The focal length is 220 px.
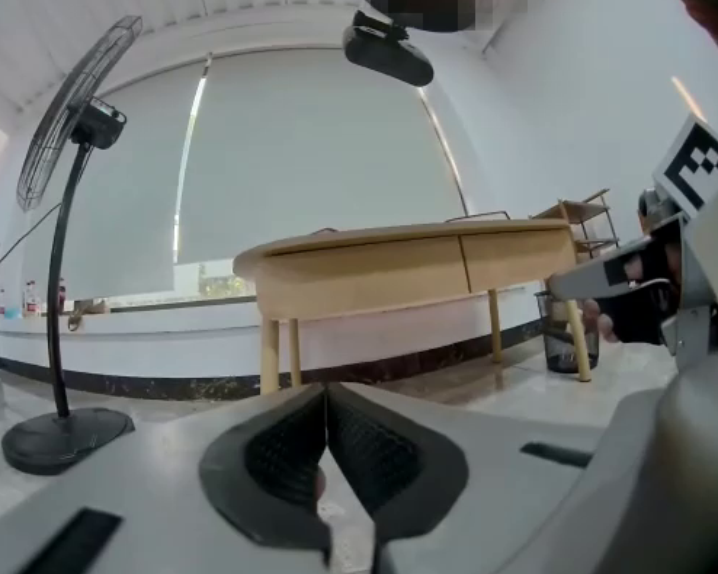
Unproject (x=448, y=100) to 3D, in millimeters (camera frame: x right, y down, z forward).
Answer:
(697, -1316, 1262)

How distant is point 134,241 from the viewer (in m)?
0.822

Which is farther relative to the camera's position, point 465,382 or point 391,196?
point 391,196

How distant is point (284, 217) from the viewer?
1050mm

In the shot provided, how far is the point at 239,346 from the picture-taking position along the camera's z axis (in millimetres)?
749

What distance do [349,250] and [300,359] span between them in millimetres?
588

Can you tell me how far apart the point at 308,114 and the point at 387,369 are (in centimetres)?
156.5

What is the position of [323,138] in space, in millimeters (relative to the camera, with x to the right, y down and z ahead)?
(-192, -915, 1170)

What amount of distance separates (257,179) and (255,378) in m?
1.016

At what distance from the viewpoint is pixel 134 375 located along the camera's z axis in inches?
23.86

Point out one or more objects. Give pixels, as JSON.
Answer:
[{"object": "standing fan", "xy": [58, 269]}]

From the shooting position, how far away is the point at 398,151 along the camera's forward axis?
1.287 meters

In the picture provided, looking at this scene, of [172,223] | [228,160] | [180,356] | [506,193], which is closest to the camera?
[180,356]

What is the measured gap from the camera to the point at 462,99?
1.289 m

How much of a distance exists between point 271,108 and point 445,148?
49.08 inches

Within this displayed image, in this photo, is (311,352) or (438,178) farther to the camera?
(438,178)

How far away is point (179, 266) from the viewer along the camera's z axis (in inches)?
34.86

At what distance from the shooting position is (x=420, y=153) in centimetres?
133.2
